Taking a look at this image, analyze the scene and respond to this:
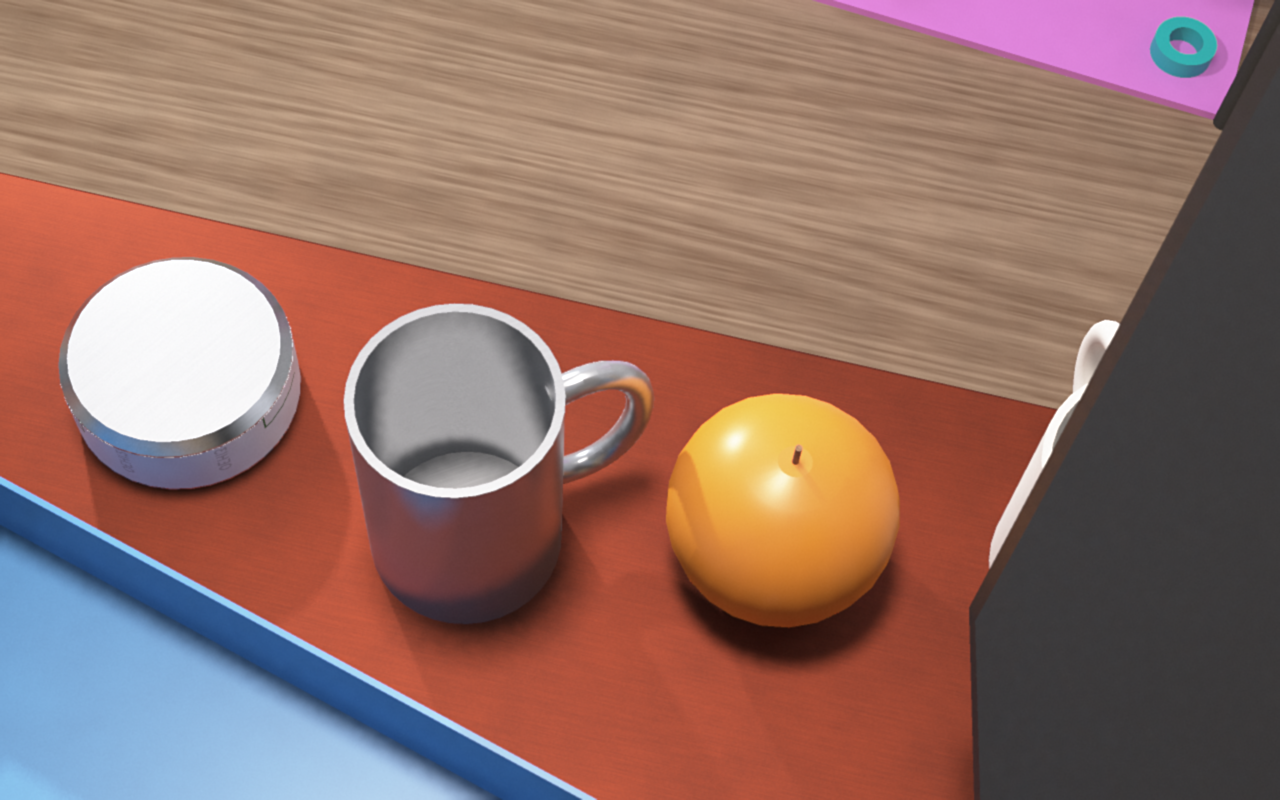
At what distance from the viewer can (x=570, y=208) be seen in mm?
1651

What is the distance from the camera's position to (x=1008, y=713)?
0.517m

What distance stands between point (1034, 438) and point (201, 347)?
0.318 meters

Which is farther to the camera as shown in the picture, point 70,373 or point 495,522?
point 70,373

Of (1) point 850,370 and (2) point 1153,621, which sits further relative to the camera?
(1) point 850,370

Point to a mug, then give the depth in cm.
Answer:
[467,431], 69.4 cm

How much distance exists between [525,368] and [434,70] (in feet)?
3.704

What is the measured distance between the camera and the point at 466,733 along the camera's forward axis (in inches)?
23.85

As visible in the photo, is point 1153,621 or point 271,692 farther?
point 271,692

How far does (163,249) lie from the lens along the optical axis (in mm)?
750

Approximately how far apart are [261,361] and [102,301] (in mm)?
65

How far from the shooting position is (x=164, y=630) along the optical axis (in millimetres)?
670

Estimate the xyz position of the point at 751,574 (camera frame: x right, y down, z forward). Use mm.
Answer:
(38, 59, 633)

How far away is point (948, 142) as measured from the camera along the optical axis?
170.5cm

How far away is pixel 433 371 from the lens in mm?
651

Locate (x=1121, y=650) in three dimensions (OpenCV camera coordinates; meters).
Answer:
(0.105, 0.055, 0.411)

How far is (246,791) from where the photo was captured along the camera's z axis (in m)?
0.644

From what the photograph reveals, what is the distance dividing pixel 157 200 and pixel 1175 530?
1.377 m
